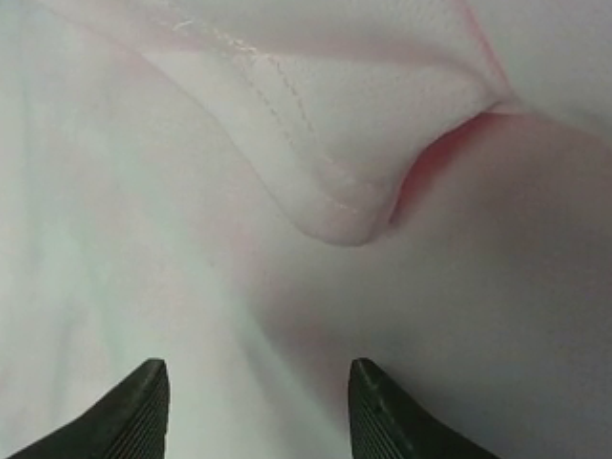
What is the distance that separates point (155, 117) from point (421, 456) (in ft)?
0.36

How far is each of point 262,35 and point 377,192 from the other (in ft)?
0.11

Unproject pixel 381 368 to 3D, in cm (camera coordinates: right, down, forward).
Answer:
(1.4, 2.7, 14.4)

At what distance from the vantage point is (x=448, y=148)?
0.12m

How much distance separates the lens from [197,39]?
0.484 ft

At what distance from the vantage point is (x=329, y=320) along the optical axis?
151mm

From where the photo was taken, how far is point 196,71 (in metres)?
0.15

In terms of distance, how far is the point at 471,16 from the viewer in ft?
0.34

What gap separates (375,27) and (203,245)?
0.08 metres

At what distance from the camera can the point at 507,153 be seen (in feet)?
0.37

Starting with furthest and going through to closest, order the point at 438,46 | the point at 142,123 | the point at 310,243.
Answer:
the point at 142,123
the point at 310,243
the point at 438,46

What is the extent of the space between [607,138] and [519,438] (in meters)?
0.06

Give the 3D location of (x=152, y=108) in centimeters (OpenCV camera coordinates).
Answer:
(-3.6, -2.8, 17.4)

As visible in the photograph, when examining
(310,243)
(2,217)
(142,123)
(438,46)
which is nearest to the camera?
(438,46)

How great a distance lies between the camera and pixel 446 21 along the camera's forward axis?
4.17 inches

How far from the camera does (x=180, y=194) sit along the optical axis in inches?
6.90

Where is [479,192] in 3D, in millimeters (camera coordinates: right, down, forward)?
(27, -6, 119)

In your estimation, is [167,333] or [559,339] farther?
[167,333]

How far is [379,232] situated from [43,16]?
118 millimetres

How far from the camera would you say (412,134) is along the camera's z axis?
11.7cm

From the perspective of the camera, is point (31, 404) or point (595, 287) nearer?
point (595, 287)

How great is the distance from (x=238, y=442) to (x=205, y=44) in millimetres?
96
